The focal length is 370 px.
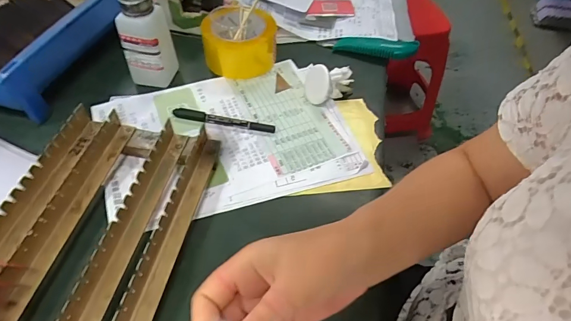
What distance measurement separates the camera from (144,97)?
20.34 inches

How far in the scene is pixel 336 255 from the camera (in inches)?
9.38

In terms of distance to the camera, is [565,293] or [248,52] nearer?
[565,293]

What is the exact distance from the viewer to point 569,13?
187.4 centimetres

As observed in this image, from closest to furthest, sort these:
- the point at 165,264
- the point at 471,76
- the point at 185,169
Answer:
the point at 165,264 < the point at 185,169 < the point at 471,76

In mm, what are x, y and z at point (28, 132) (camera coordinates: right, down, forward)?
(-326, -35, 475)

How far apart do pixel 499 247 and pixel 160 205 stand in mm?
320

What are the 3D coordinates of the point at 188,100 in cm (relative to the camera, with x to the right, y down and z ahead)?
(-13.4, -8.4, 52.0)

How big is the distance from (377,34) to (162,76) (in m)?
0.35

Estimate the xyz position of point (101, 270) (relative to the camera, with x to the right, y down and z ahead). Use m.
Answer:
(-0.163, 0.097, 0.332)

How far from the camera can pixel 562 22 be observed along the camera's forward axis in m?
1.83

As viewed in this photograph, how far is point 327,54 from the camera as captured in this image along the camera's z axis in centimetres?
60.7

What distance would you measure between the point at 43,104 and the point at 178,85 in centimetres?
16.9

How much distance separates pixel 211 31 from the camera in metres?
0.52

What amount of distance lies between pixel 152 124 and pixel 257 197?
18.0cm

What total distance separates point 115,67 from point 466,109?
4.741 ft

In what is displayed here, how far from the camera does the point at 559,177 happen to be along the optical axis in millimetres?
226

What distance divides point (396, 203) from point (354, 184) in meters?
0.12

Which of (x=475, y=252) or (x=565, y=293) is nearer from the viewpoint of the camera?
(x=565, y=293)

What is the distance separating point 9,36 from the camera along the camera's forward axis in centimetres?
46.7

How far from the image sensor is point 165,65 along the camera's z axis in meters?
0.51

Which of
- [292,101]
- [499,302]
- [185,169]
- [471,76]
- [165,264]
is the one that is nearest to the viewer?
[499,302]

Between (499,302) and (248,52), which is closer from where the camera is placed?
(499,302)
